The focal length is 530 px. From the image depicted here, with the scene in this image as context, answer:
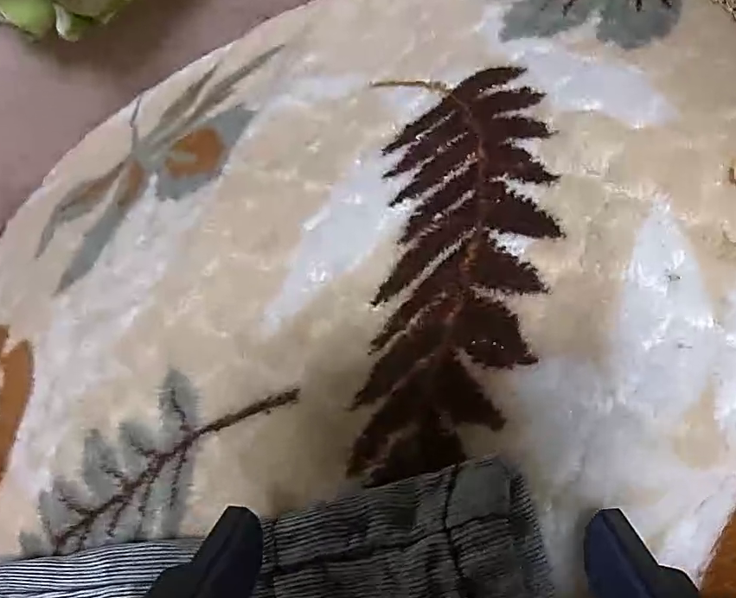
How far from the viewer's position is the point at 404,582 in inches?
4.37

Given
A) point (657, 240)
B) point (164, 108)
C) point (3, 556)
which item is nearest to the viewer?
point (657, 240)

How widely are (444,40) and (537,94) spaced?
0.06 m

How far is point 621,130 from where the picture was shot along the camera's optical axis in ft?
0.51

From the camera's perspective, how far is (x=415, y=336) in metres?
0.15

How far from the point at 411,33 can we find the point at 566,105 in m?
0.09

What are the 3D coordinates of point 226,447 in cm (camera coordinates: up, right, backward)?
(-4.3, -4.3, -15.2)

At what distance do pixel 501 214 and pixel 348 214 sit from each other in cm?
5.2

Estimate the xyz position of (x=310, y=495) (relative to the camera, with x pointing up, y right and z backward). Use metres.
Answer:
(-0.052, -0.016, -0.135)

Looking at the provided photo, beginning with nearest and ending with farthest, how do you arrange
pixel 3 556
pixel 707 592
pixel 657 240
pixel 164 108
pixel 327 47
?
1. pixel 707 592
2. pixel 657 240
3. pixel 3 556
4. pixel 327 47
5. pixel 164 108

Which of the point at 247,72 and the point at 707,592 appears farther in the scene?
the point at 247,72

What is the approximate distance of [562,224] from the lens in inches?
5.77

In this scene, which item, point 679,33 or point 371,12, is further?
point 371,12

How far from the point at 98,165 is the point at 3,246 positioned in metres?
0.10

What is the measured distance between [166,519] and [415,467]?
81mm

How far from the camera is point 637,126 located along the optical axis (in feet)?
0.51

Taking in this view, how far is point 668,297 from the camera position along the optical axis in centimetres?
12.4

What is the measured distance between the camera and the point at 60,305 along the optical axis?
0.753ft

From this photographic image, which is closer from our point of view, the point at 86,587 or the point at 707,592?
the point at 707,592

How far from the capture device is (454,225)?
160mm

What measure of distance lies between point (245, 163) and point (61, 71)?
0.20 metres

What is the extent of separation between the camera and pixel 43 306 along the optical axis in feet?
0.78

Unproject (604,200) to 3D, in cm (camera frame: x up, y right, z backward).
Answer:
(3.1, 6.9, -14.6)
